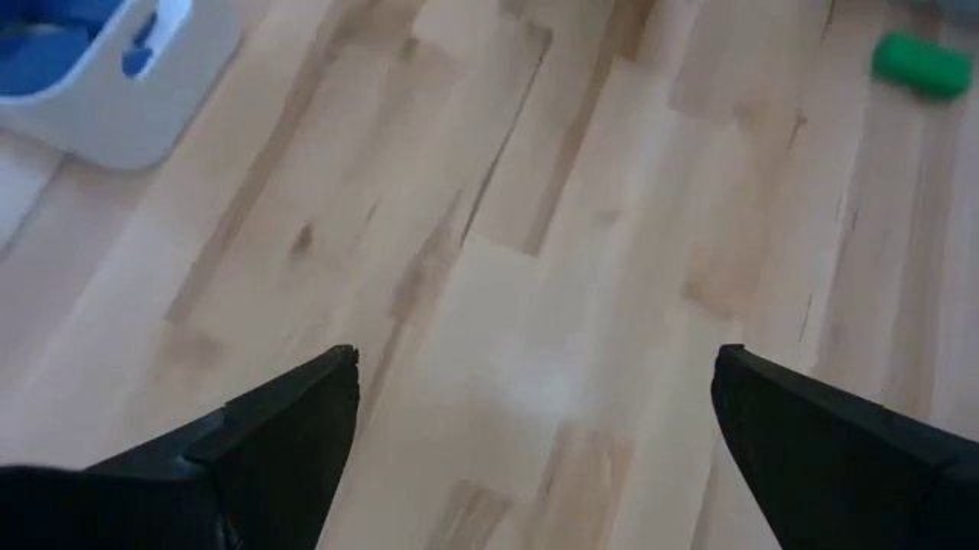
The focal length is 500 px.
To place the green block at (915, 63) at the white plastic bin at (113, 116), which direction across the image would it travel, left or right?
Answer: left
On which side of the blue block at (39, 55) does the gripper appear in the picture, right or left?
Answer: right
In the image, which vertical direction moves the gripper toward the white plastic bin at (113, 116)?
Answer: up
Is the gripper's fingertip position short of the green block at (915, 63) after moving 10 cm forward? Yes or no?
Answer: Yes.
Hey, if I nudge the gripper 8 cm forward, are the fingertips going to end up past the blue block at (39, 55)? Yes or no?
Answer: No.
